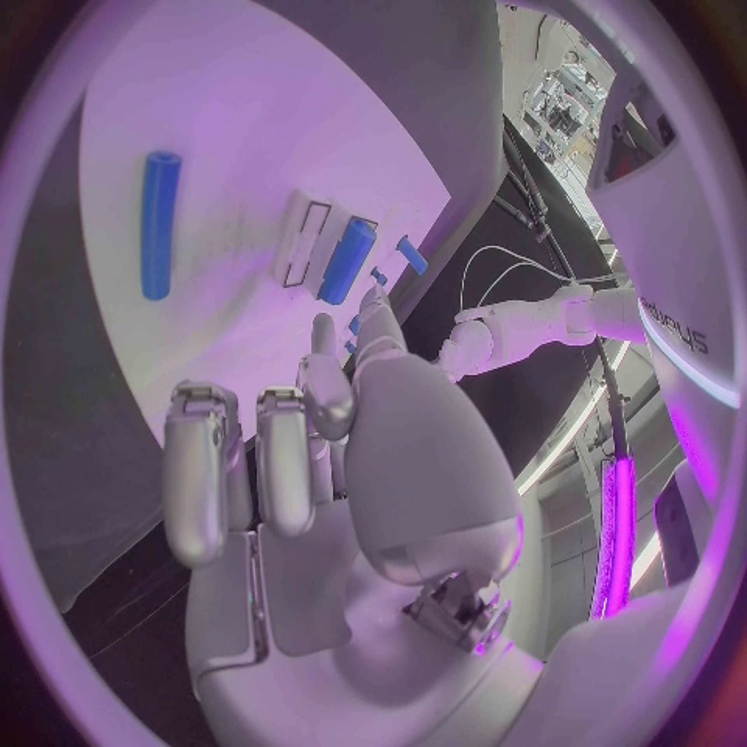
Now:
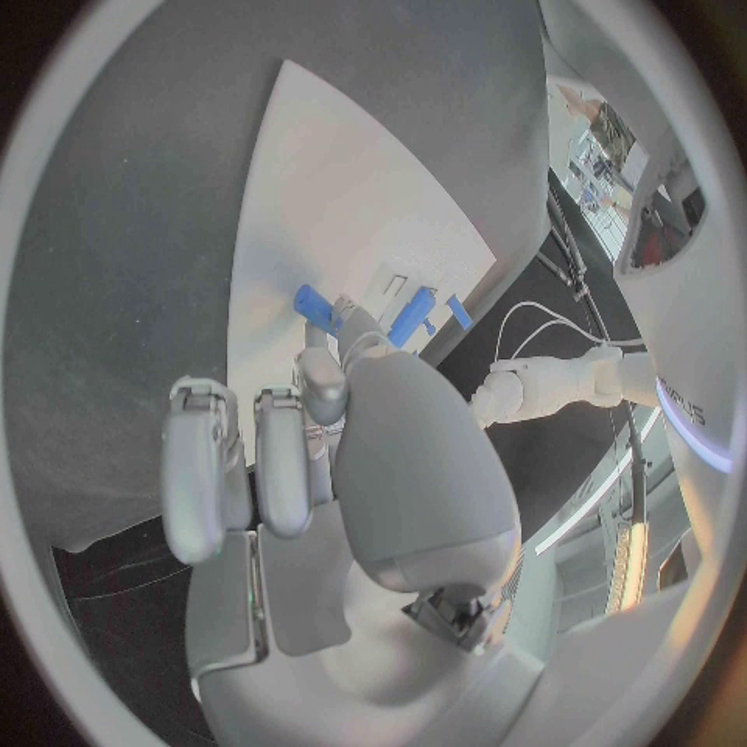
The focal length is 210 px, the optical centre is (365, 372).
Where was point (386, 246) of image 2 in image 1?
[297, 167]
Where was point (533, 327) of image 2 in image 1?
[497, 271]
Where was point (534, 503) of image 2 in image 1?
[512, 449]
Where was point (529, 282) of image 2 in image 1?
[490, 226]
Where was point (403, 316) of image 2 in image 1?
[337, 259]
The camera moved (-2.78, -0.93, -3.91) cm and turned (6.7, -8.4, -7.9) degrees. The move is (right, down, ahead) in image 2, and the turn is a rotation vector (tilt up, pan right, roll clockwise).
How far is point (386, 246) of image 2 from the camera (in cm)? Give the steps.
Match in image 1: (297, 167)
Lens distortion: too large to triangulate
Estimated depth ≈ 14.9 cm
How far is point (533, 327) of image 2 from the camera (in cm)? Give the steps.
Match in image 1: (497, 271)
Lens distortion: too large to triangulate
Estimated depth ≈ 59.5 cm
